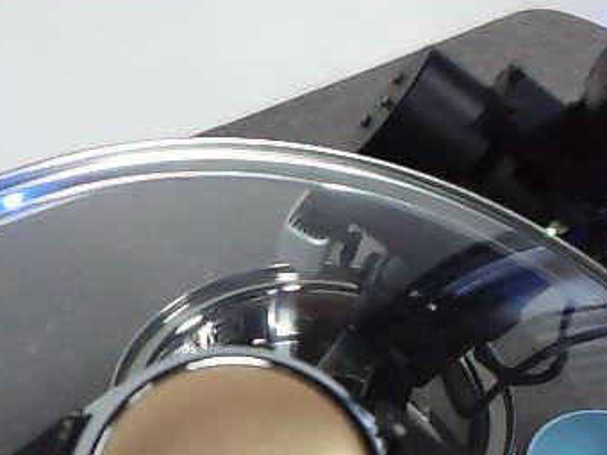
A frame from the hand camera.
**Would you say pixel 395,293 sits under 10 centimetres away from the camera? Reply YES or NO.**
NO

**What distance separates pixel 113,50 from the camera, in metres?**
0.889 metres

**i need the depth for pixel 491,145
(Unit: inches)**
14.6 inches

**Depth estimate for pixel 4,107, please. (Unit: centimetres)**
84.1 centimetres

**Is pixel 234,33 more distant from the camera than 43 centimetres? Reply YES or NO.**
YES

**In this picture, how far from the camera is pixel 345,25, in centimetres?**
107.1 centimetres

